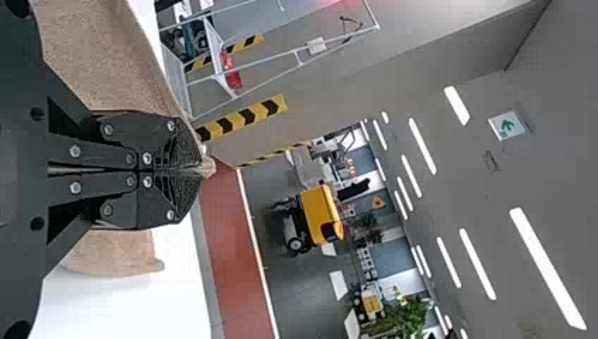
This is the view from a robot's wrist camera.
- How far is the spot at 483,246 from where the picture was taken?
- 490.7 cm from the camera.
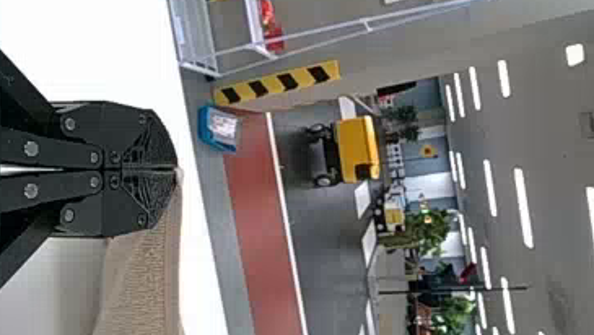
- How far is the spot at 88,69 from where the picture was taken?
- 38.0 cm from the camera.
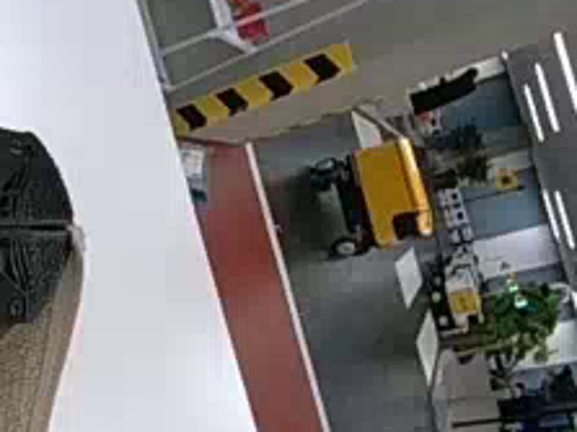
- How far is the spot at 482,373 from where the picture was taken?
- 908.7 cm from the camera.
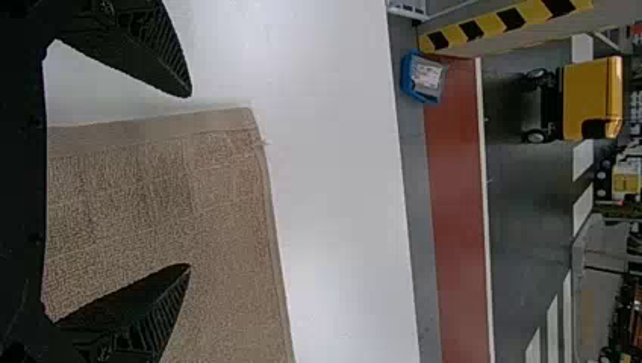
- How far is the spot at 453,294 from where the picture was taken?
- 237.0 cm from the camera.
